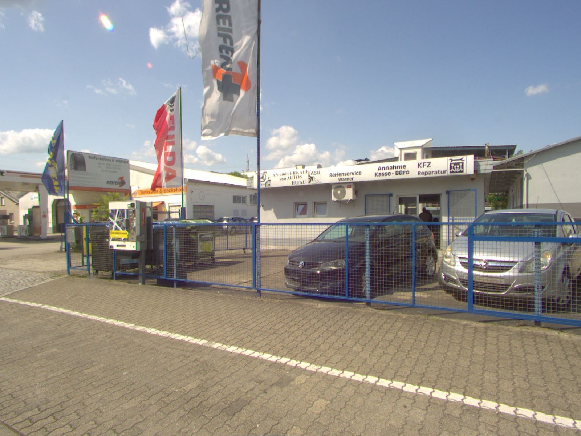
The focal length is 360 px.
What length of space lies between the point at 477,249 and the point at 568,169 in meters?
29.5

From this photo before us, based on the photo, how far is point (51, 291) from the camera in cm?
701

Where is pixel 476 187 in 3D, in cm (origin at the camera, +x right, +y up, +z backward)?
(659, 104, -1305)

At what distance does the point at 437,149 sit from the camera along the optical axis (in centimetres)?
7339

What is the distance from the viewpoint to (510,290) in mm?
5373

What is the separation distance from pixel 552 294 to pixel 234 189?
32.1m

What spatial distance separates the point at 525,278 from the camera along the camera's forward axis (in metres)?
5.11

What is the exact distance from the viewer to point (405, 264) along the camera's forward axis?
16.7ft

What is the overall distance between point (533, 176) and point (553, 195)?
76.0 inches

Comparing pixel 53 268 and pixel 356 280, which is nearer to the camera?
pixel 356 280

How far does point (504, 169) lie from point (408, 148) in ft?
141

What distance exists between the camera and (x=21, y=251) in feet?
55.6

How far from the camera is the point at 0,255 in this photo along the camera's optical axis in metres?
14.8

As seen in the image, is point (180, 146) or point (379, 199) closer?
point (180, 146)

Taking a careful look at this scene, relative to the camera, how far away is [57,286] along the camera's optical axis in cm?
747

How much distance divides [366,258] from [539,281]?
207cm

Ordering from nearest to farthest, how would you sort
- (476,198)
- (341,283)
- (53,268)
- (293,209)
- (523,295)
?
(523,295) → (341,283) → (53,268) → (476,198) → (293,209)

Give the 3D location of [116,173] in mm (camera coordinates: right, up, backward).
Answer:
(-5220, 1275, -10406)

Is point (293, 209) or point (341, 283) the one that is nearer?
point (341, 283)

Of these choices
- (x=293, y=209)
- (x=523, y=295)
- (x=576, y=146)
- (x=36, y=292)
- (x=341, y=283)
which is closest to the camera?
(x=523, y=295)

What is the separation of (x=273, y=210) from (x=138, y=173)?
20.8 m

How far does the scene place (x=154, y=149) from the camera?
13.2 metres

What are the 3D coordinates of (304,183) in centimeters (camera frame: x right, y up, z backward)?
(57, 142, -1542)
